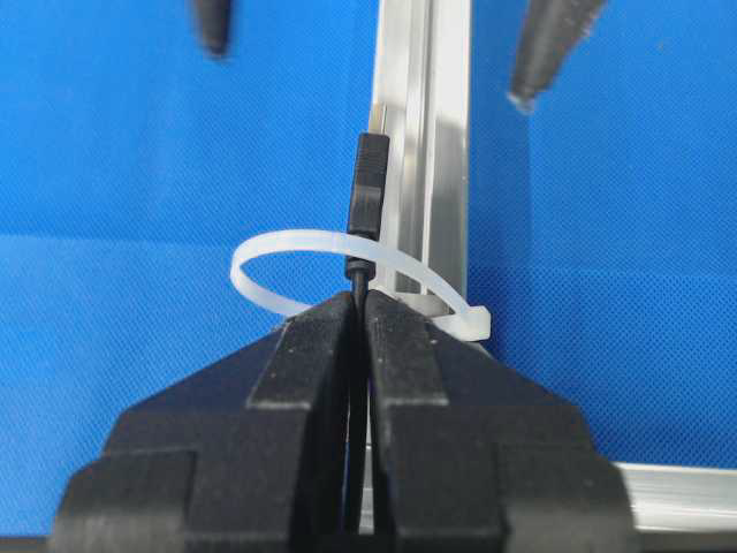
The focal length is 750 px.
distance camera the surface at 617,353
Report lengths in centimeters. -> Around 22.5 cm.
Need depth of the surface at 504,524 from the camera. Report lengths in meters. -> That's 0.064 m.
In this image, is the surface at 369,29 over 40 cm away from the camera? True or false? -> false
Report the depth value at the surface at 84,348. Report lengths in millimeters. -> About 231 mm from the camera.
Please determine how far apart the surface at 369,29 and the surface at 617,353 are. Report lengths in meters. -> Roughly 0.145 m.
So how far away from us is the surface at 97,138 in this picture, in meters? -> Roughly 0.262 m from the viewpoint.
